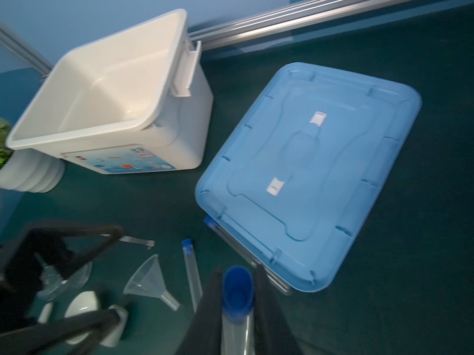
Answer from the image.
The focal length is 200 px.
camera range to the white bowl (mm): 335
width (the blue lid near <289, 185>) (mm): 249
